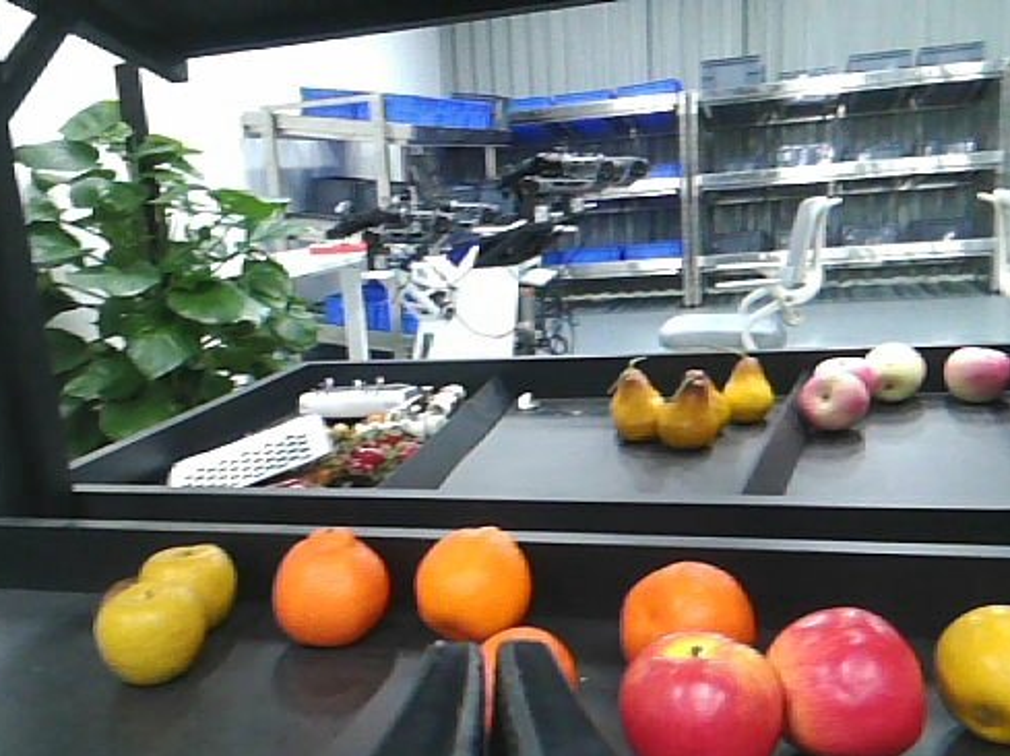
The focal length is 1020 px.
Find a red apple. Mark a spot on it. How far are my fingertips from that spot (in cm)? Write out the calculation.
Where the fingertips would meet: pixel (485, 718), depth ≈ 12.0 cm
Red apple: pixel (977, 372), depth ≈ 138.6 cm
Ahead = object depth − fingertip depth = 138.6 − 12.0 = 126.6 cm
Right of the fingertips ≈ 66.4 cm
Down from the fingertips ≈ -15.3 cm
Straight-line distance = √(ahead² + right² + down²) = √(126.6² + 66.4² + (-15.3)²) = 143.8 cm
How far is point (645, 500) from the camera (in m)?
0.935
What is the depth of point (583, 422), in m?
1.498
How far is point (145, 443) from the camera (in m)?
1.352
